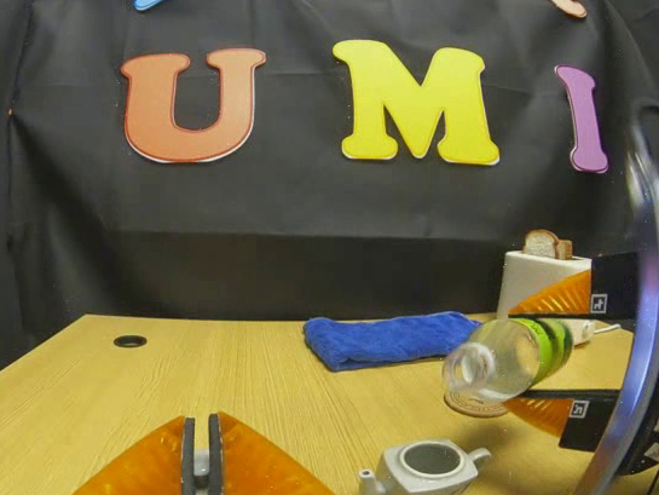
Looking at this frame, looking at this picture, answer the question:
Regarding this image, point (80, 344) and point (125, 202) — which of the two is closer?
point (80, 344)

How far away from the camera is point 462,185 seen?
0.76m

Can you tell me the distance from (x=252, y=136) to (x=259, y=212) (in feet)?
0.56

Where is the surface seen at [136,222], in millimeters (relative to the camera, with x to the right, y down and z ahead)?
(-369, -59, 676)

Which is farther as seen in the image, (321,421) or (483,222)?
(483,222)

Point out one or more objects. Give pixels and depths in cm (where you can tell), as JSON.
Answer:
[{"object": "white box", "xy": [543, 274]}, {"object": "white teapot", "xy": [421, 476], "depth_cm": 19.2}, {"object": "bottle", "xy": [501, 360]}, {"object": "wooden table", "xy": [29, 433], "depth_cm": 23.6}, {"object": "folded blue towel", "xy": [386, 340], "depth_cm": 58.3}, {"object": "round coaster", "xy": [474, 406]}]

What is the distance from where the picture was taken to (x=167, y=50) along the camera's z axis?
2.274 feet

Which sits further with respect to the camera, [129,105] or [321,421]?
[129,105]

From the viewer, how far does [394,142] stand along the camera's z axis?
0.74 metres

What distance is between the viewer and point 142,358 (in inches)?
18.92

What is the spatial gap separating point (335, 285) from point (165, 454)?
64.5cm

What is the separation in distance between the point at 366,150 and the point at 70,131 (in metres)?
0.61

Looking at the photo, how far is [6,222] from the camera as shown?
1.959 ft

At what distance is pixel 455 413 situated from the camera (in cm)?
39.2

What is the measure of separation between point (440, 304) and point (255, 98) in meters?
0.60

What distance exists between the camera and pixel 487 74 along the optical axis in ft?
2.48

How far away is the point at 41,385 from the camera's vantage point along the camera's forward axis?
0.33 meters

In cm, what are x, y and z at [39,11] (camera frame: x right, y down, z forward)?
(-64.1, -70.9, 59.0)
